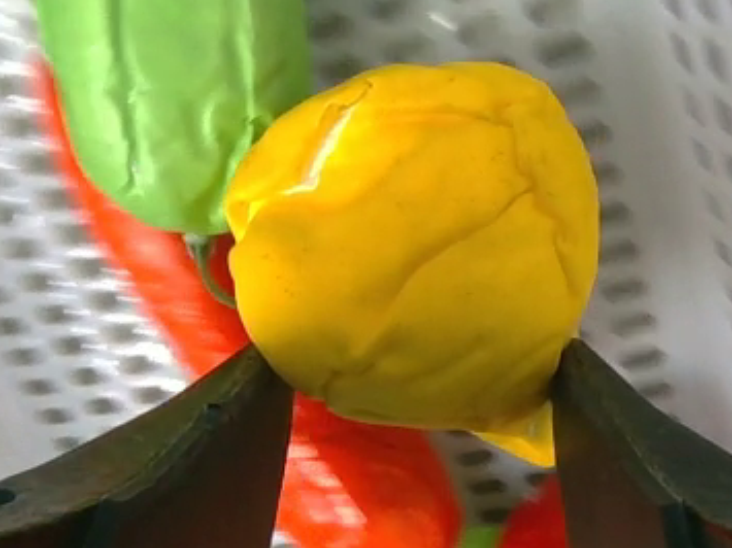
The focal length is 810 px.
Operator: Checking: how far is the spot at pixel (83, 279) from my camera right now?
Robot: approx. 21.3 cm
Operator: Checking: how far is the spot at pixel (269, 522) from my camera right now?
Robot: approx. 13.3 cm
Operator: which one is more distant the spot at pixel (71, 71) or the spot at pixel (122, 481)
Robot: the spot at pixel (71, 71)
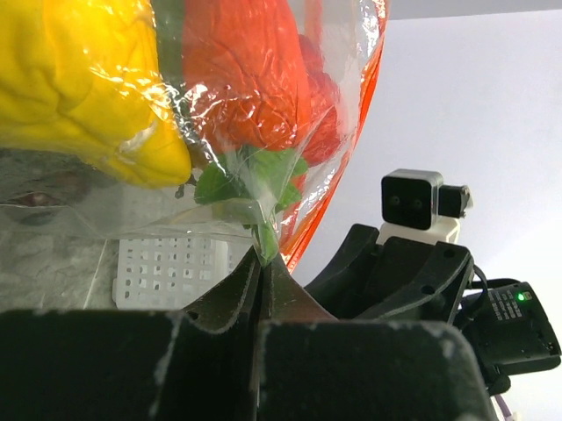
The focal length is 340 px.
Operator: Checking: how far is the spot at pixel (428, 251) from my camera right now?
Robot: approx. 23.9 cm
Operator: Checking: how far is the spot at pixel (428, 125) from my camera right now?
Robot: approx. 73.7 cm
Operator: which one is more distant the spot at pixel (409, 313) or the spot at pixel (406, 351)
Robot: the spot at pixel (409, 313)
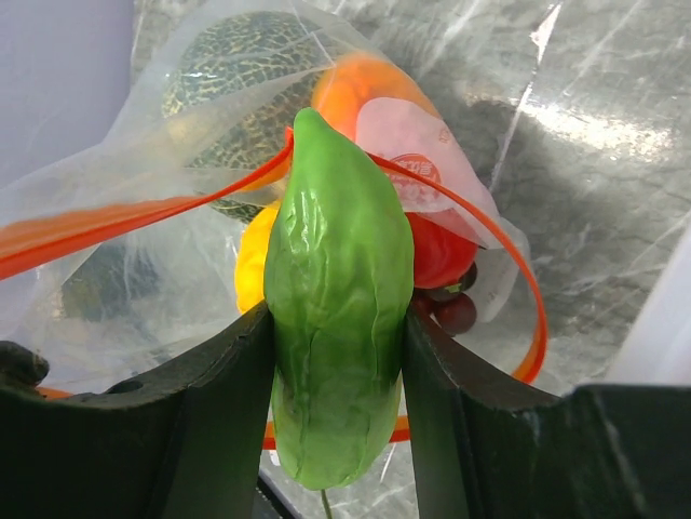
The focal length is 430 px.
Operator: Checking: how far is the spot at pixel (646, 229) from my camera right now?
Robot: approx. 18.9 cm
Operator: Checking: how far is the spot at pixel (356, 335) from my camera right now?
Robot: approx. 11.7 cm
Operator: which one is more distant the spot at pixel (417, 221) or the spot at pixel (241, 457)
Robot: the spot at pixel (417, 221)
